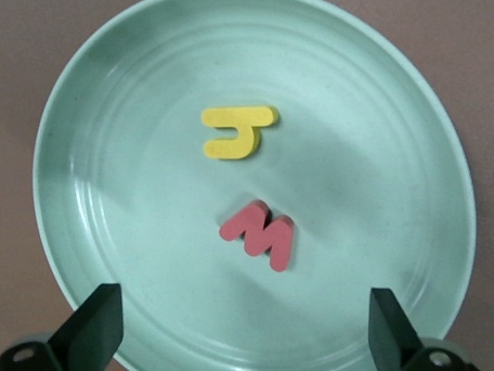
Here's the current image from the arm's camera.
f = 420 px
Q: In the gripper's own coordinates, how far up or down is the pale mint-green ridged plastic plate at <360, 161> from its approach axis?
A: up 0.055 m
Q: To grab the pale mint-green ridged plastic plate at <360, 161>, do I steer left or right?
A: right
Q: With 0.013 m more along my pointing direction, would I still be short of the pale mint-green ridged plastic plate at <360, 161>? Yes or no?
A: yes
